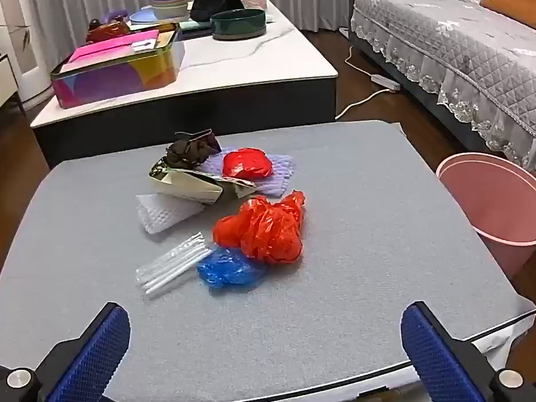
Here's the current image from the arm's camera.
Q1. Distance, the red plastic bag at (264, 230) to the pink bin at (510, 209)? Answer in millimeters. Roughly is fine.
A1. approx. 562 mm

Q2. Before I do anything, I need to know how wide the red plastic bag at (264, 230) is. Answer in millimeters. Roughly is fine.
A2. approx. 93 mm

Q3. What's the camera depth reading for the red plastic bag at (264, 230)? Answer in millimeters. Roughly is fine.
A3. approx. 367 mm

Q4. Along the viewing direction, how far away is the pink bin? Answer in millimeters. Roughly is fine.
A4. approx. 606 mm

